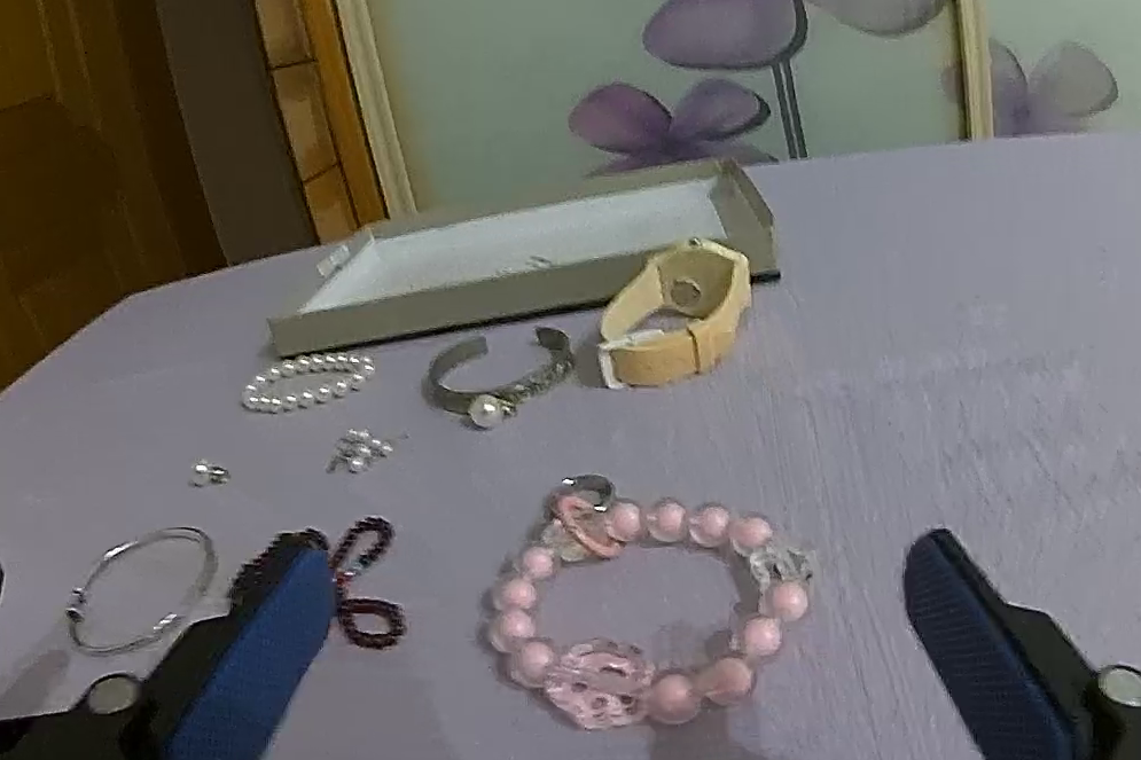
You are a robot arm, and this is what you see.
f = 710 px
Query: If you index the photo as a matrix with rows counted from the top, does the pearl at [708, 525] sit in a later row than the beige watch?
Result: yes
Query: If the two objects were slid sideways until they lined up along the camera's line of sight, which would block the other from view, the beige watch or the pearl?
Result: the pearl
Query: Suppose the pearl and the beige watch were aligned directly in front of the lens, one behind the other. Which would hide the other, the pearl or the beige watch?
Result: the pearl
